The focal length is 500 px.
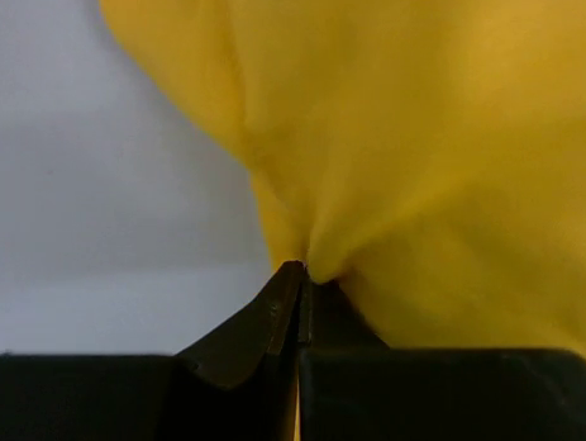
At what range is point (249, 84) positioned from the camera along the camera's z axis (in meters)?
0.129

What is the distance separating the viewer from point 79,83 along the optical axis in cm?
13.2

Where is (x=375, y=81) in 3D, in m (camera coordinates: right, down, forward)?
(0.021, -0.035, 0.124)

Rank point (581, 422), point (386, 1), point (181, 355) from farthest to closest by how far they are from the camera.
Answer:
point (386, 1) > point (181, 355) > point (581, 422)

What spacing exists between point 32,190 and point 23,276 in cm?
3.1

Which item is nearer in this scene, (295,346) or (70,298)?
(295,346)

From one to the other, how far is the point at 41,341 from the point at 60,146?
0.073 meters

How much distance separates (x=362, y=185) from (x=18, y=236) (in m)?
0.104

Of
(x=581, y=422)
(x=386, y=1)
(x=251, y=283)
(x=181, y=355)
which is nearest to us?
(x=581, y=422)

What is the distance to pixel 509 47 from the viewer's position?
11.8 cm

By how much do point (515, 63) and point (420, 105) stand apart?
0.083ft

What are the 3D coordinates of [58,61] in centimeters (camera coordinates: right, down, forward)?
(-6.0, -4.1, 12.9)

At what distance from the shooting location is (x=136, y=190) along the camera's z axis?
147 millimetres

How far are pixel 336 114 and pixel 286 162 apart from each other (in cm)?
2.0

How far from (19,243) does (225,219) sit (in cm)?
6.3

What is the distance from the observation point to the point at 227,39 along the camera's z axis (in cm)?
12.6

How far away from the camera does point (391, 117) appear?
0.413 ft

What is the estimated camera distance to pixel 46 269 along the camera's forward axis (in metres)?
0.159

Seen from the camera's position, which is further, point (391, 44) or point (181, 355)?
point (391, 44)

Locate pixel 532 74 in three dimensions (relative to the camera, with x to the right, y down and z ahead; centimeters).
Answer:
(6.0, -3.7, 12.0)

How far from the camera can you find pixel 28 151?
5.52 inches

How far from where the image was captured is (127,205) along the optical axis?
0.149 metres

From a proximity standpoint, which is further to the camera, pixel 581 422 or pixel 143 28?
pixel 143 28
